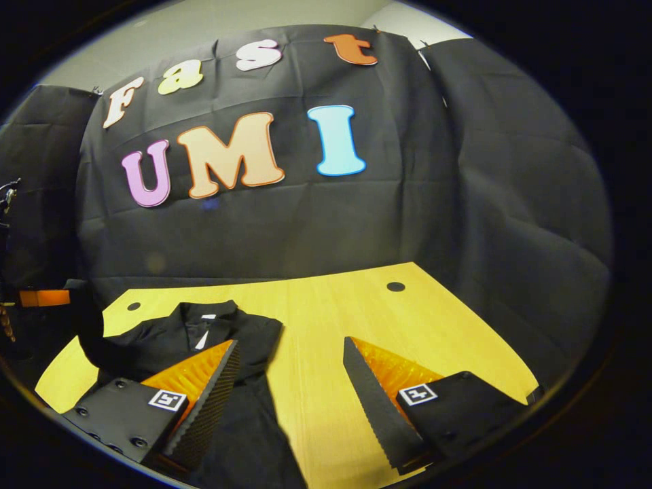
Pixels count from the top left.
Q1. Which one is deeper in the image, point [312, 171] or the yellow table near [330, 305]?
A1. Between point [312, 171] and the yellow table near [330, 305], the one that lies farther from the camera is point [312, 171].

